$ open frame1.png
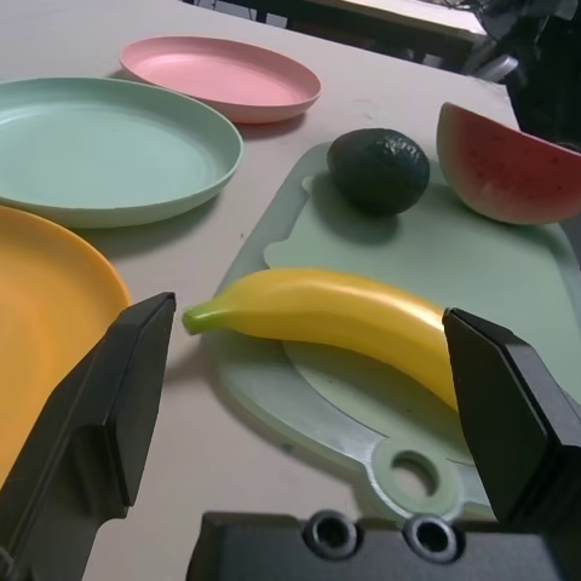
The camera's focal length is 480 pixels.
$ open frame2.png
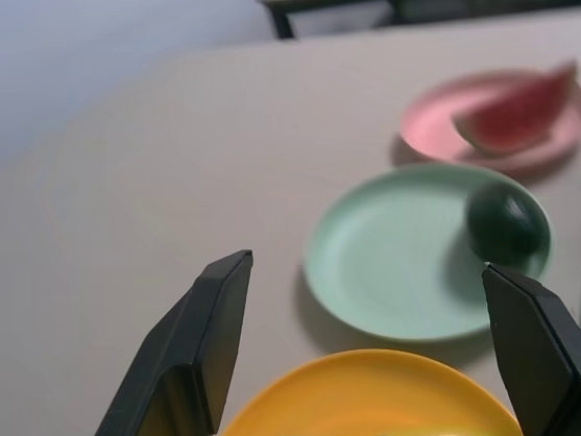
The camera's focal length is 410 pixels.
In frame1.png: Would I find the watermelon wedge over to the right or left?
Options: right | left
right
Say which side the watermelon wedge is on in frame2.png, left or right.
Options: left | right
right
